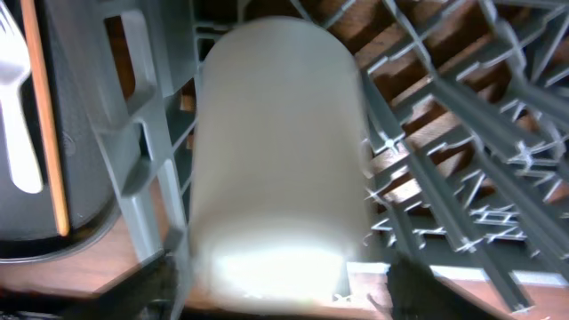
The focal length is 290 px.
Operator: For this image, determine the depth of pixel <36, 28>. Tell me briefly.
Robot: The camera sees pixel <36, 28> at a depth of 0.177 metres.
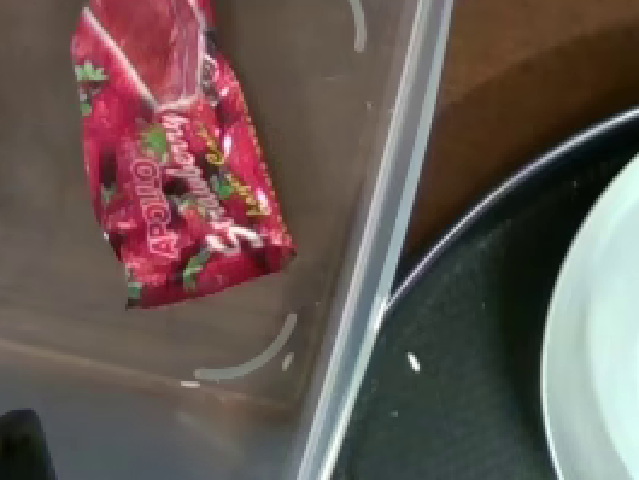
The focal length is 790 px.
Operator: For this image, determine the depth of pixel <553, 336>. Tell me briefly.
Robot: The camera sees pixel <553, 336> at a depth of 0.253 metres.
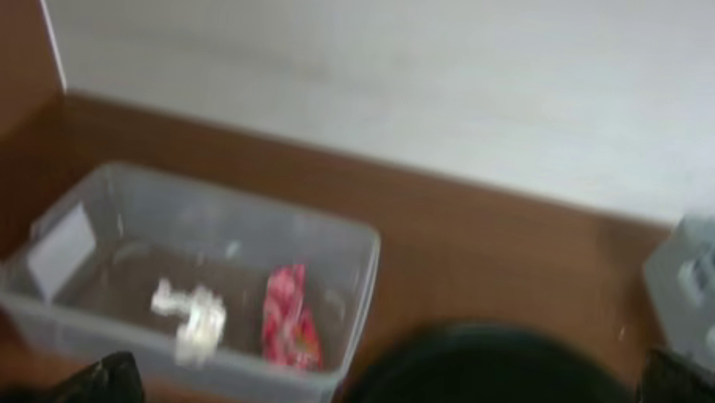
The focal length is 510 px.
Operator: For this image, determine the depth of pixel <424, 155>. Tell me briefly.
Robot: The camera sees pixel <424, 155> at a depth of 0.793 metres.
